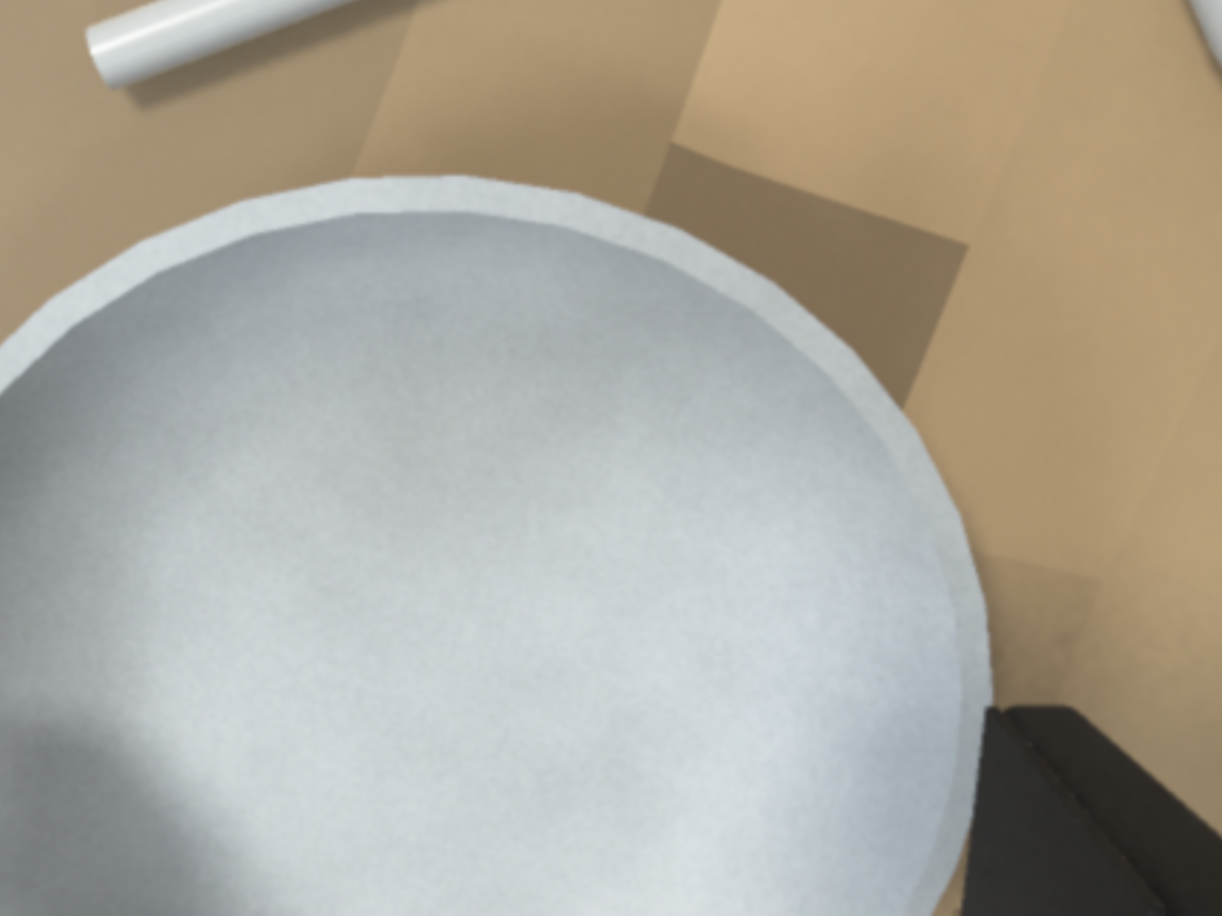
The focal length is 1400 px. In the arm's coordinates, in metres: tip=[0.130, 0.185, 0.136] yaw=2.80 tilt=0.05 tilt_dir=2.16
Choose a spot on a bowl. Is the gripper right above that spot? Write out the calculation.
Bowl: at (421, 628)
Spot straight below the gripper: (364, 597)
Gap right in the image ~ 0.006 m
Gap up in the image ~ -0.004 m
Image right, in the arm's axes = (cos(yaw), sin(yaw)) = (cos(2.80), sin(2.80)) = (-0.942, 0.335)
Image up, in the arm's axes = (-sin(yaw), cos(yaw)) = (-0.335, -0.942)
Move = gap right * image right + gap up * image up = 0.006 * (-0.942, 0.335) + (-0.004) * (-0.335, -0.942) = (-0.004, 0.006) m
Goal = tip + move = (0.130, 0.185) + (-0.004, 0.006) = (0.126, 0.191) m
Length of the move = sqrt((-0.004)**2 + 0.006**2) = 0.007 m
Lined up (within 0.02 m)? 0.007 < 0.02, so yes
